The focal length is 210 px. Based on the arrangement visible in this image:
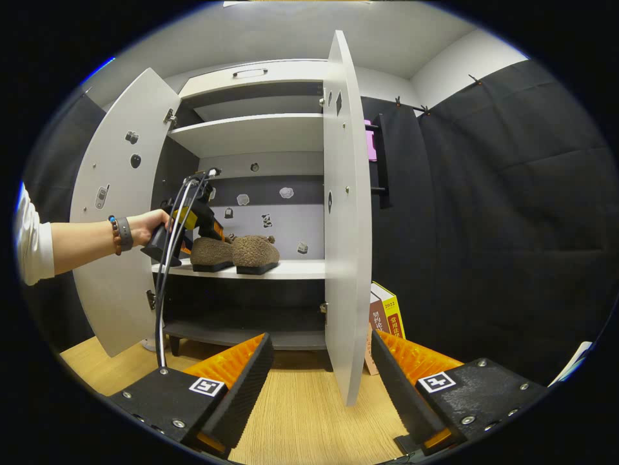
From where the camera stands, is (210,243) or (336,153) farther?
(210,243)

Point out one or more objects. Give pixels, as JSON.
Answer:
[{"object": "wooden floor", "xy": [304, 419]}]

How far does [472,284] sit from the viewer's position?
0.656m

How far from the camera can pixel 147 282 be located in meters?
0.409

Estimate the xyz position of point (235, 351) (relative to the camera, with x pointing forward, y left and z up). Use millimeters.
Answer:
(110, 50, -89)

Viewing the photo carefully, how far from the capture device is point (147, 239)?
0.963ft

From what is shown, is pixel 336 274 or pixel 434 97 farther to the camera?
pixel 434 97

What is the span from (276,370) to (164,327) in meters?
0.348

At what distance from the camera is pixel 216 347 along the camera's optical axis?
50.9 centimetres

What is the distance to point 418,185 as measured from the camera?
2.905ft

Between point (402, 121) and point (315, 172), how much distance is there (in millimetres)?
692

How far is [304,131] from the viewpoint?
0.547 metres

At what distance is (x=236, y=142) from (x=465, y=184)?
37.63 inches

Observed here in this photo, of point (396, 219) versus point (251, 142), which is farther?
point (396, 219)

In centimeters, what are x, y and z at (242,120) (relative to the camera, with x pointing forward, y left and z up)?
(45.7, 18.4, 34.1)

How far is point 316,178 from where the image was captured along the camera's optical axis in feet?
2.452

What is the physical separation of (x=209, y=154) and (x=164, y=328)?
27.47 inches

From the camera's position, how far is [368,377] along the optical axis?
1.234 feet
